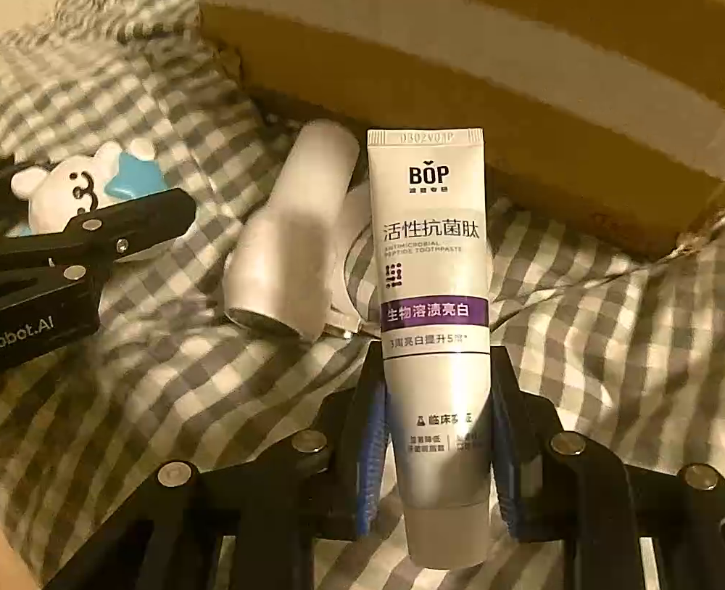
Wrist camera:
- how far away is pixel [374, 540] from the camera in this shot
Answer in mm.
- I'd say 143 mm.
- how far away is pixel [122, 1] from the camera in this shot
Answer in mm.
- I'd say 384 mm.
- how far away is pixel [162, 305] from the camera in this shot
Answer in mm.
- I'd say 195 mm.
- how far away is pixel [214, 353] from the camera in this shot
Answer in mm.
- I'd say 179 mm.
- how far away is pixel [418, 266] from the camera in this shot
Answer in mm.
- I'd say 98 mm.
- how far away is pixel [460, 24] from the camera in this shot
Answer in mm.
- I'd say 126 mm.
